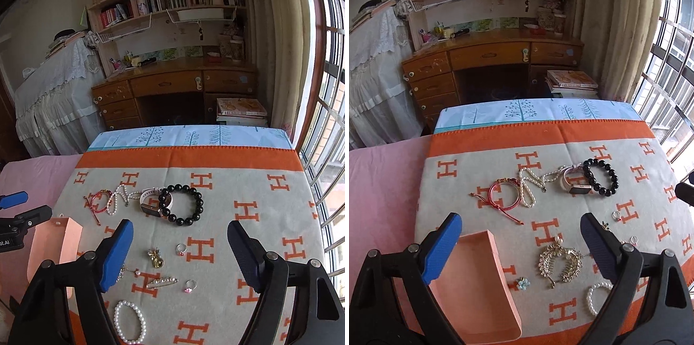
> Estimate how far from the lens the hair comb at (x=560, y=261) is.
0.235 m
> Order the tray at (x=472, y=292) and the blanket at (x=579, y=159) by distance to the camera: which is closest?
The tray
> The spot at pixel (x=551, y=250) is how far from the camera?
0.245 m
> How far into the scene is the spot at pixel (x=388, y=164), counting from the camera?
0.476 m
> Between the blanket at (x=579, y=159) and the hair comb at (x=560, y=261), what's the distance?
0.214 m
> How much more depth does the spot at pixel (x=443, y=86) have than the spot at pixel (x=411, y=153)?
0.401 m
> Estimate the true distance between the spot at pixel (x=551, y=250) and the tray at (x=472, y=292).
0.148 m
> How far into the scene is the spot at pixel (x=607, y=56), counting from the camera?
0.607 m
